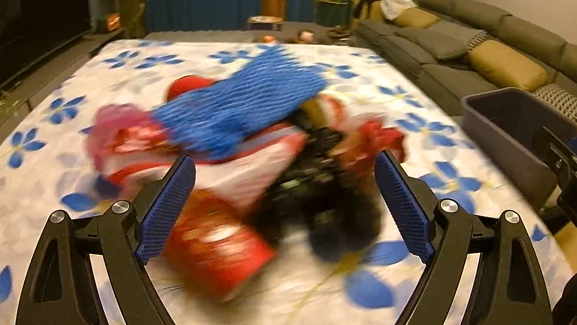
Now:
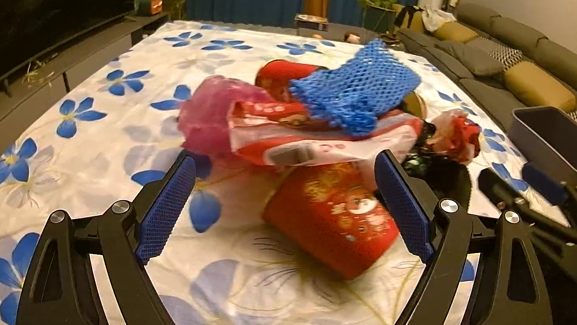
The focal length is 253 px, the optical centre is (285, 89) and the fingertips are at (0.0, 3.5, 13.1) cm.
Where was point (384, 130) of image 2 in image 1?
[248, 151]
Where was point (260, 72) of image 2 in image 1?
[169, 91]
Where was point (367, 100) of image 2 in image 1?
[239, 117]
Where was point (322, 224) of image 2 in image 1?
[180, 248]
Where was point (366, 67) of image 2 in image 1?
[255, 77]
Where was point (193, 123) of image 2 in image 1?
[94, 150]
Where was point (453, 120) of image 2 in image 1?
[360, 126]
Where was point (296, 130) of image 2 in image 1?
[163, 154]
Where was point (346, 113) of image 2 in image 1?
[208, 135]
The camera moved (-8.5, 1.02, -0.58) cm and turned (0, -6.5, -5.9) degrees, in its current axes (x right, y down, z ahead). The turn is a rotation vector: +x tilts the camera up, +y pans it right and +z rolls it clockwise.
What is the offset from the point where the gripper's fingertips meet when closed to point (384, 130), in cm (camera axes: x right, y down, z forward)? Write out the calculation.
Match in image 1: (248, 151)
Lens distortion: small
With the camera's turn undone = (248, 151) rotated by (0, 6.5, 5.9) degrees = (271, 148)
Disparity in x = 271 − 384 = -113 px
Pixels from centre = 271 − 285 = -14 px
Depth = (focal length × move right − pixels from centre × move ahead) / disparity = (253 × (-8.5) − (-14) × (-0.58)) / (-113) = (-2150.5 − 8.12) / (-113) = -2158.62 / (-113) = 19.1 cm
Right of the camera ≈ 8.0 cm
Down from the camera ≈ 3.3 cm
From the fingertips = (right, down, depth) − fingertips = (8.0, 3.3, 19.1) − (0.0, 3.5, 13.1) = (8.0, -0.2, 6.0) cm
Between the fingers? no
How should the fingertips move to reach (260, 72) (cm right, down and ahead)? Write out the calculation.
Match in image 1: (169, 91)
Lens distortion: too large to triangulate
Estimated depth ≈ 33.0 cm
Right of the camera = (x − centre x) × depth / focal length = (260 − 285) × 33.0 / 253 = -3.3 cm
Down from the camera = (y − centre y) × depth / focal length = (72 − 89) × 33.0 / 253 = -2.2 cm
From the fingertips = (right, down, depth) − fingertips = (-3.3, -2.2, 33.0) − (0.0, 3.5, 13.1) = (-3.3, -5.7, 19.9) cm
Between the fingers? no
